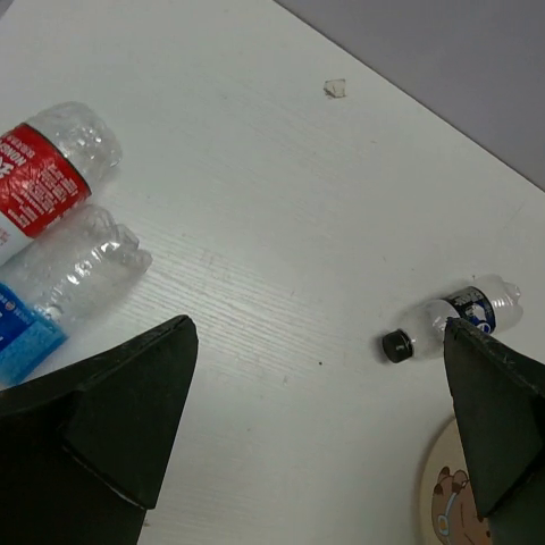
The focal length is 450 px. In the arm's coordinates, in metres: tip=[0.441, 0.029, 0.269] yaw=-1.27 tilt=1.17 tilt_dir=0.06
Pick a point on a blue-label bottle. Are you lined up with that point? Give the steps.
Blue-label bottle: at (48, 295)
Going straight down, the gripper lands at: (181, 356)
Offset right in the picture ≈ -0.096 m
Offset up in the picture ≈ 0.035 m
Picture right, in the arm's axes = (cos(yaw), sin(yaw)) = (cos(-1.27), sin(-1.27)) = (0.296, -0.955)
Picture up, in the arm's axes = (-sin(yaw), cos(yaw)) = (0.955, 0.296)
Move = offset right × picture right + offset up × picture up = -0.096 × (0.296, -0.955) + 0.035 × (0.955, 0.296) = (0.005, 0.102) m
Goal = tip + move = (0.441, 0.029) + (0.005, 0.102) = (0.446, 0.131) m
Distance to move = √(0.005² + 0.102²) = 0.102 m
Lined up (within 0.02 m)? 0.102 ≥ 0.02, so no
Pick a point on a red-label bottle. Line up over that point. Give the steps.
Red-label bottle: at (36, 187)
Going straight down, the gripper lands at: (181, 356)
Offset right in the picture ≈ -0.110 m
Offset up in the picture ≈ 0.102 m
Picture right, in the arm's axes = (cos(yaw), sin(yaw)) = (cos(-1.27), sin(-1.27)) = (0.296, -0.955)
Picture up, in the arm's axes = (-sin(yaw), cos(yaw)) = (0.955, 0.296)
Move = offset right × picture right + offset up × picture up = -0.110 × (0.296, -0.955) + 0.102 × (0.955, 0.296) = (0.065, 0.135) m
Goal = tip + move = (0.441, 0.029) + (0.065, 0.135) = (0.506, 0.164) m
Distance to move = √(0.065² + 0.135²) = 0.150 m
Already lined up (within 0.02 m)? 0.150 ≥ 0.02, so no
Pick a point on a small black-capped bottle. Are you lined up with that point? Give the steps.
Small black-capped bottle: at (432, 321)
Going straight down, the gripper lands at: (181, 356)
Offset right in the picture ≈ 0.225 m
Offset up in the picture ≈ 0.037 m
Picture right, in the arm's axes = (cos(yaw), sin(yaw)) = (cos(-1.27), sin(-1.27)) = (0.296, -0.955)
Picture up, in the arm's axes = (-sin(yaw), cos(yaw)) = (0.955, 0.296)
Move = offset right × picture right + offset up × picture up = 0.225 × (0.296, -0.955) + 0.037 × (0.955, 0.296) = (0.102, -0.204) m
Goal = tip + move = (0.441, 0.029) + (0.102, -0.204) = (0.543, -0.175) m
Distance to move = √(0.102² + (-0.204)²) = 0.228 m
Lined up (within 0.02 m)? 0.228 ≥ 0.02, so no
